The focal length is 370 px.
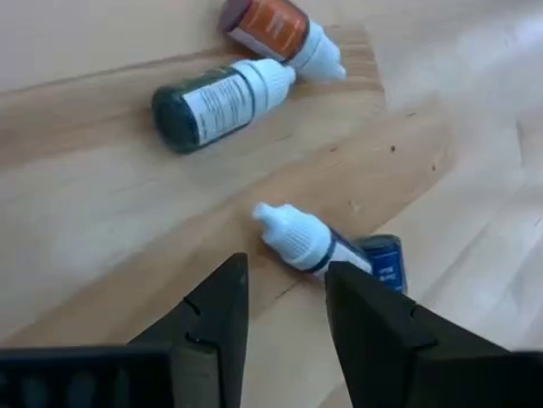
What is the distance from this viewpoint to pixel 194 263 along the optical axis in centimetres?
11.2

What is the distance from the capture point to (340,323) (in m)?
0.091

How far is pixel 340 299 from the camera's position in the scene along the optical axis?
0.090 meters

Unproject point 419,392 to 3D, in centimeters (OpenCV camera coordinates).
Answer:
(2.3, 2.9, 5.8)

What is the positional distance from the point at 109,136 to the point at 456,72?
196mm

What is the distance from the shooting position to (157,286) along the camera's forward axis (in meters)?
0.105

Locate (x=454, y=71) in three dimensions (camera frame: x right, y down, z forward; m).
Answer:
(0.103, -0.074, 0.212)

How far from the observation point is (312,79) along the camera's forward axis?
0.444 feet

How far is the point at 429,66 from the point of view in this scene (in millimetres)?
196

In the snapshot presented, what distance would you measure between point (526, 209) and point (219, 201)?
256 millimetres

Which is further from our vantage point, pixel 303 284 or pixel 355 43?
pixel 355 43

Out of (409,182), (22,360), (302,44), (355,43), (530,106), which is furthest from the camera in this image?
(530,106)

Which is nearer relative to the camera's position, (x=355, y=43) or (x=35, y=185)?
(x=35, y=185)

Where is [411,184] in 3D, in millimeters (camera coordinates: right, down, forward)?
(68, -10, 185)

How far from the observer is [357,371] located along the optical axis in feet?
0.267

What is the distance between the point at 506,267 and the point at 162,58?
254 mm

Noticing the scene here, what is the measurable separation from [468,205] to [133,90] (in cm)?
19.7

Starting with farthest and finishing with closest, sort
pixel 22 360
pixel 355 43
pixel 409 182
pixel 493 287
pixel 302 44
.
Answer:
1. pixel 493 287
2. pixel 409 182
3. pixel 355 43
4. pixel 302 44
5. pixel 22 360

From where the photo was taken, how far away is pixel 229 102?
10.0 cm

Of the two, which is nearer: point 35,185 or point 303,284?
point 35,185

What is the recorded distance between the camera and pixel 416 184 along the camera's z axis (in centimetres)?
18.7

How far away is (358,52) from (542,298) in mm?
257

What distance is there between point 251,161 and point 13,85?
6.9 centimetres
